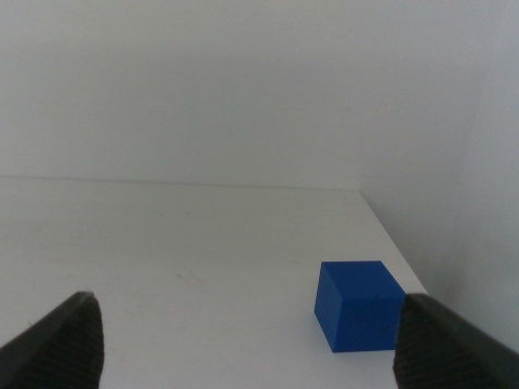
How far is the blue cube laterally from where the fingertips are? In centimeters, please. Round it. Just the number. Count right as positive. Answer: 9
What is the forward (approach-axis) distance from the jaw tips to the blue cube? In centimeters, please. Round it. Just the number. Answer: 21
